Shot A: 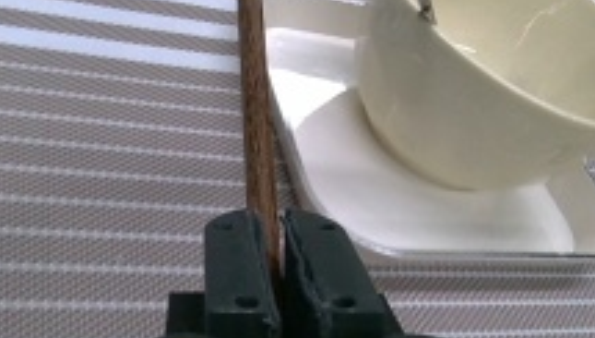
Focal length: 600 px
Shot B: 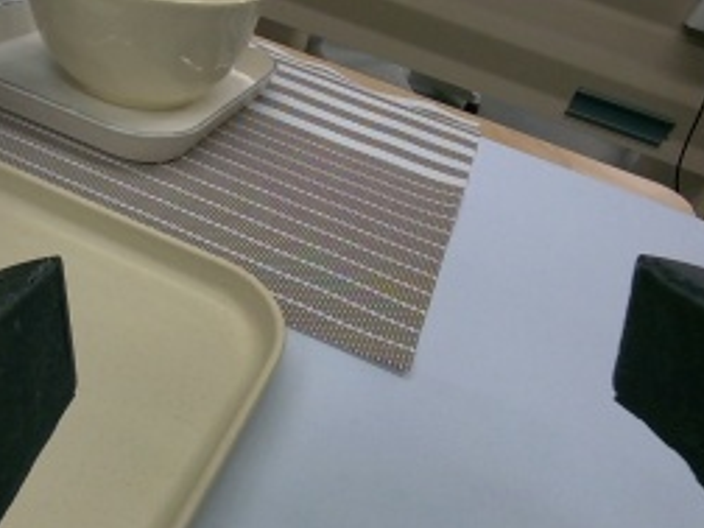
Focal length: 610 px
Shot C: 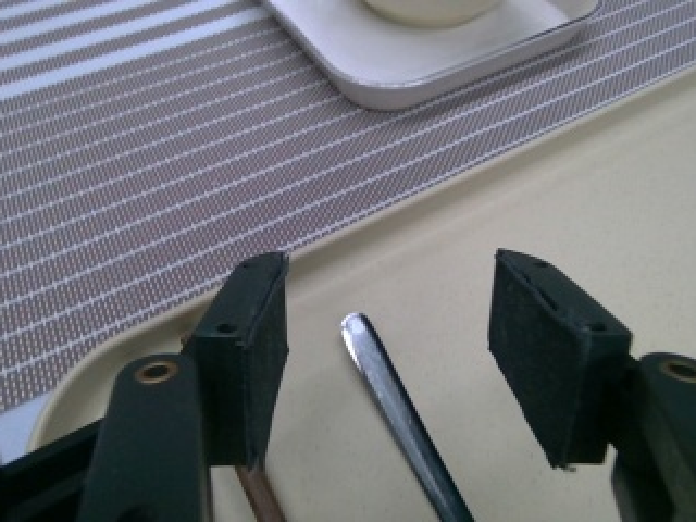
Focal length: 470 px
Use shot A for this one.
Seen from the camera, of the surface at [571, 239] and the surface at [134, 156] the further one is the surface at [571, 239].
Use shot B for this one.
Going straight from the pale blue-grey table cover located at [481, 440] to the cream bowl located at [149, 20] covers 8.3 inches.
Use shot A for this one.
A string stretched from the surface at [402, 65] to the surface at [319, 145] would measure 1.9 inches.
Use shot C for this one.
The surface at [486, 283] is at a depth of 6.3 inches.
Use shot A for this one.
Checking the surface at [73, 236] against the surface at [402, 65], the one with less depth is the surface at [73, 236].
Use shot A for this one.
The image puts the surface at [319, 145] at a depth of 10.0 inches.
